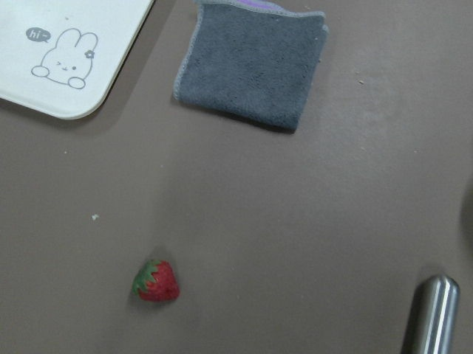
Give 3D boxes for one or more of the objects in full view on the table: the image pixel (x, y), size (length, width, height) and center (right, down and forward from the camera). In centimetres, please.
- red strawberry: [155, 282], [3.2, 3.1, 2.3], [-6.3, 8.3, 27.3] cm

